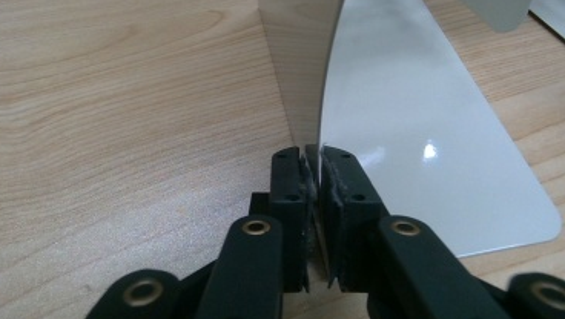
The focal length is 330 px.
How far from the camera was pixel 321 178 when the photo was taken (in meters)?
0.090

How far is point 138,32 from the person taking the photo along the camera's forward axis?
153 millimetres

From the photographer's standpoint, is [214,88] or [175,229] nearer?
[175,229]

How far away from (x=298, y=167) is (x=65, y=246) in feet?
0.250

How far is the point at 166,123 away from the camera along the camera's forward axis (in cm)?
12.7

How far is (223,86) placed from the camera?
0.455 feet

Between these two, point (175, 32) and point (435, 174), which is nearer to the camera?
point (435, 174)

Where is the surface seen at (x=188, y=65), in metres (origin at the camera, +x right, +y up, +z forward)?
(-0.041, 0.041, 0.144)

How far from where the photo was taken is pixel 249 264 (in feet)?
0.195

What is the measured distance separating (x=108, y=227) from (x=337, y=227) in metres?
0.074

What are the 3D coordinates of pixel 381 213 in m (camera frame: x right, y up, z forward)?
(0.022, -0.012, 0.075)

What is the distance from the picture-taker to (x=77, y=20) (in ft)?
0.510

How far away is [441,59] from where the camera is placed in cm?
15.4

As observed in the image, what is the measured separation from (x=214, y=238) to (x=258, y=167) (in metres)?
0.029

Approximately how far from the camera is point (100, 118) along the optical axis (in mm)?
127

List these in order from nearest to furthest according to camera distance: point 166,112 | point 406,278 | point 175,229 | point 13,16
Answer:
point 406,278
point 175,229
point 166,112
point 13,16

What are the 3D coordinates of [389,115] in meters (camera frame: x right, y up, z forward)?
(0.043, 0.018, 0.135)

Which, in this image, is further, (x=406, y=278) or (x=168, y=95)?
(x=168, y=95)

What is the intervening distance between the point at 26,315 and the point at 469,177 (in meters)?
0.147

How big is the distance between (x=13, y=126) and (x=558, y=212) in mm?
200

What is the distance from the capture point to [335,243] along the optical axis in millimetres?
78

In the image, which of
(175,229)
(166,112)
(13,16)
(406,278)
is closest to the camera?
(406,278)
